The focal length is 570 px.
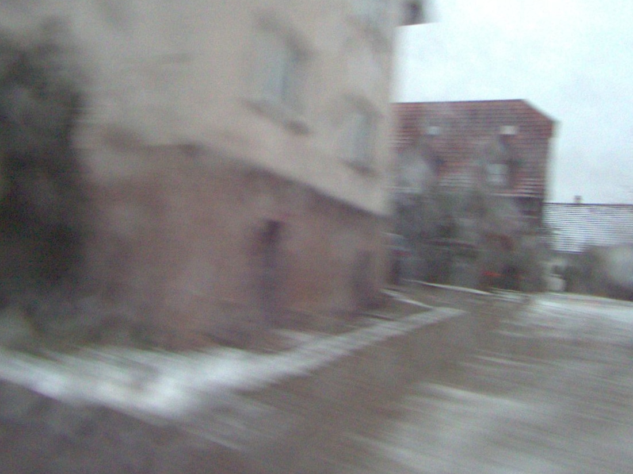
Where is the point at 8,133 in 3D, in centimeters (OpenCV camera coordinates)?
(-307, -100, 548)

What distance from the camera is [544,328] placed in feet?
41.4

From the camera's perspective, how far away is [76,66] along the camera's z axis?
605 cm

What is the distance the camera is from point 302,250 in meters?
9.90

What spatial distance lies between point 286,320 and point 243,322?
208cm

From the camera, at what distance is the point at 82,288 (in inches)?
287

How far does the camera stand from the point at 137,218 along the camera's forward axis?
7128 mm

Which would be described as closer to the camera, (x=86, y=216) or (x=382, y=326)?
(x=86, y=216)

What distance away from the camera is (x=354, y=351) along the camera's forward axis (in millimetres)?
7908

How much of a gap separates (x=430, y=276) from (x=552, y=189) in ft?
27.6

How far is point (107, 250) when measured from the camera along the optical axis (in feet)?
23.9

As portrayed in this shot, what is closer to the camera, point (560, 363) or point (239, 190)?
point (239, 190)

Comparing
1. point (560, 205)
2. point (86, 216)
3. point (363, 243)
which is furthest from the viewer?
point (560, 205)

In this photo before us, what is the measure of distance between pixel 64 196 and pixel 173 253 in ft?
4.90

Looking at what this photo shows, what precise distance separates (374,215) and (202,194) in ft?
23.2

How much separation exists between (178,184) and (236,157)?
1.24 m

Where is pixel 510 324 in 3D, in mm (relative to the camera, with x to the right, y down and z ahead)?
(4188, 1848, 12626)

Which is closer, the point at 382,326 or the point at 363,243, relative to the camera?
the point at 382,326

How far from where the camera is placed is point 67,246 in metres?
5.91

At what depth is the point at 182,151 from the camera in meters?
6.94

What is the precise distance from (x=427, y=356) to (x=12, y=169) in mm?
5772

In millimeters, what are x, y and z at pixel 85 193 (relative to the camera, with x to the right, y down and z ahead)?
(-2661, -485, 6375)

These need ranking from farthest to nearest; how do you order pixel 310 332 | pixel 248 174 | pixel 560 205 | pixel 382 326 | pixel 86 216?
pixel 560 205
pixel 382 326
pixel 310 332
pixel 248 174
pixel 86 216
